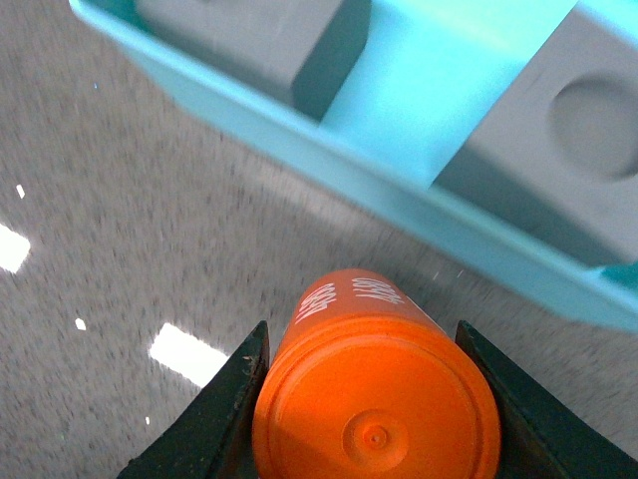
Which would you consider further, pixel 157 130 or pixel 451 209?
pixel 157 130

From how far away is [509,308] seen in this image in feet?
0.794

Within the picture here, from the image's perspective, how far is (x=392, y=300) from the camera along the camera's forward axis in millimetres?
94

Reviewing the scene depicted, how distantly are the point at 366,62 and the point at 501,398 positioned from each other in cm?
24.3

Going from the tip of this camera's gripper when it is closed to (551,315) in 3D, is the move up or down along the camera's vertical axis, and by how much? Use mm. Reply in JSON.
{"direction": "down", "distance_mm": 21}

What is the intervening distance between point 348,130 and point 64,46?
0.686 feet

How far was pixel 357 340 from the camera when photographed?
71 millimetres

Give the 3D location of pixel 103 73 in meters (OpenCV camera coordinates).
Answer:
(-0.150, -0.118, 0.272)

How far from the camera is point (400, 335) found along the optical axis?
0.071m

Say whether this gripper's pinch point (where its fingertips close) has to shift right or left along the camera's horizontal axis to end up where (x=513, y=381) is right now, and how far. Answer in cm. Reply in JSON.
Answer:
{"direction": "right", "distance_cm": 3.0}

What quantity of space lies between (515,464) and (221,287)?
0.201 meters

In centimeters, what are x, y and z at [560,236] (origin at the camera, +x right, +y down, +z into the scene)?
(11.3, -0.4, 18.4)

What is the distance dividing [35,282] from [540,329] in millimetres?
318

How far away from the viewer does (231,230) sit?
0.833 ft

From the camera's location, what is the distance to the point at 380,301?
90 millimetres

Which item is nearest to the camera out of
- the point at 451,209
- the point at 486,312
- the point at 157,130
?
the point at 451,209

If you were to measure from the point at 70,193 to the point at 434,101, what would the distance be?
0.248 meters

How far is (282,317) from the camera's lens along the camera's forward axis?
0.803 ft

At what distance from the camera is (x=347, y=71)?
0.260 m

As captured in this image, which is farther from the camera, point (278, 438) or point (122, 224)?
point (122, 224)

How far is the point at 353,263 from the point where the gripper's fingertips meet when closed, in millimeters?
149

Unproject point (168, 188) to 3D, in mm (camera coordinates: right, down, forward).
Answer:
(-99, -37, 259)

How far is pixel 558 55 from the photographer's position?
0.181 meters

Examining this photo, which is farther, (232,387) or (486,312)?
(486,312)

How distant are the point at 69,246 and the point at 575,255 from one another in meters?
0.293

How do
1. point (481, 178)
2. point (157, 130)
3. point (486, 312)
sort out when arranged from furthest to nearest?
1. point (157, 130)
2. point (486, 312)
3. point (481, 178)

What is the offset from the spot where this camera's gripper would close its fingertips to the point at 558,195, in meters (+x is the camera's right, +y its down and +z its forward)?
(0.096, -0.044, 0.071)
